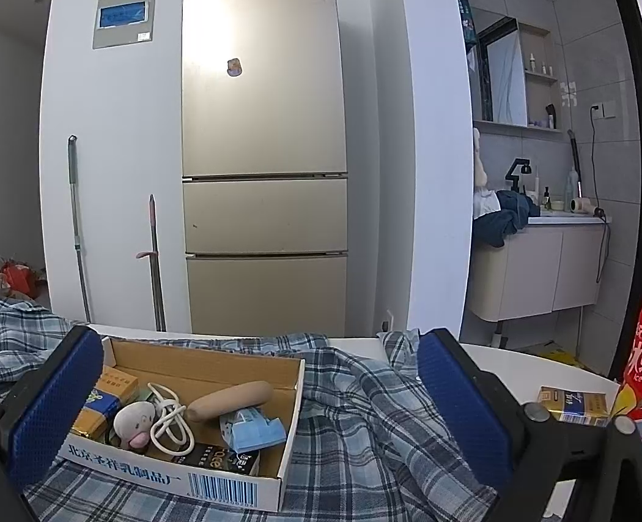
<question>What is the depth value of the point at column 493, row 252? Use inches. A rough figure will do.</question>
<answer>54</answer>
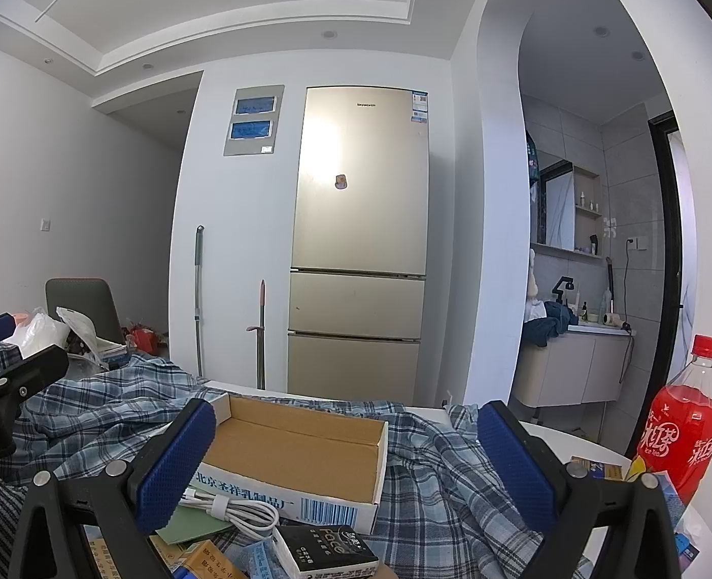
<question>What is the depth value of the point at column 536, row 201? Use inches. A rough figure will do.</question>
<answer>68</answer>
